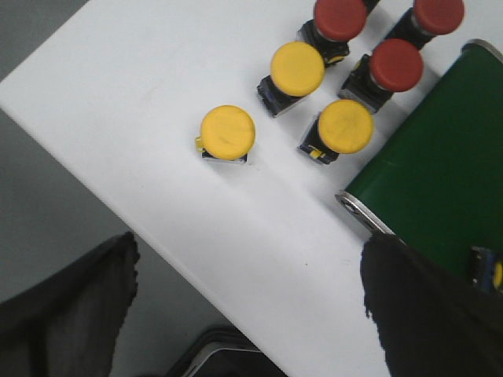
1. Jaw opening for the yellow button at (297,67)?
3.7 centimetres.
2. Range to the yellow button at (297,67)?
26.6 centimetres.
